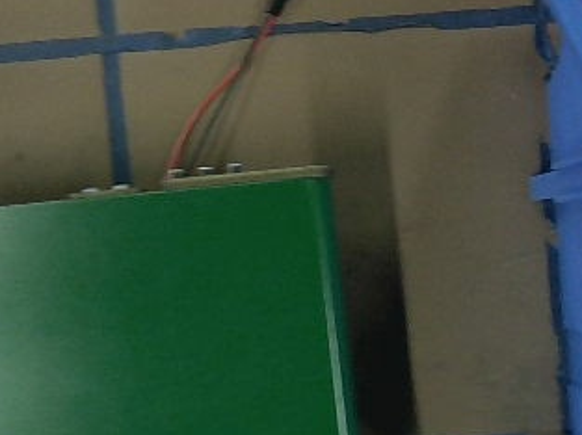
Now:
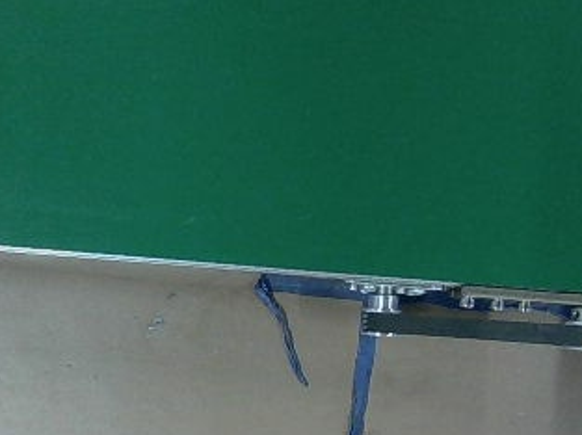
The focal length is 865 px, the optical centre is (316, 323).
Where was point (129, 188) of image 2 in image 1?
out of view
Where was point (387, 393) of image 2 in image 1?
out of view
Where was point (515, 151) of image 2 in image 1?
[231, 357]
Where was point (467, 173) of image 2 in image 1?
[186, 388]
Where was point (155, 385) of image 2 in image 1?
out of view
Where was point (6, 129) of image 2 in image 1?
out of view
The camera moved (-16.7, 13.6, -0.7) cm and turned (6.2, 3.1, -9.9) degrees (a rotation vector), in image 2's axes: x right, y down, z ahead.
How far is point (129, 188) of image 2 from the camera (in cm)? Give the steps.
Match in image 1: out of view, so can't triangulate
Depth by eye ≈ 40.6 cm
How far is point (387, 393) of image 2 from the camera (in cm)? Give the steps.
Match in image 1: out of view, so can't triangulate
Depth by eye ≈ 48.4 cm
